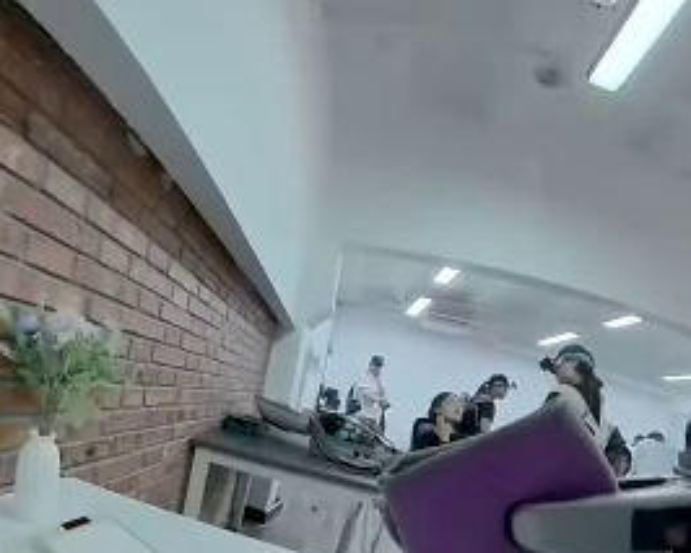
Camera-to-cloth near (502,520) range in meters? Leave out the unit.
0.18
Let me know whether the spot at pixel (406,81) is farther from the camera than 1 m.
Yes.
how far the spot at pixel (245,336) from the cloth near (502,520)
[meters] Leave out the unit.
1.81
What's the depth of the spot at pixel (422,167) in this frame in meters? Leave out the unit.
2.97
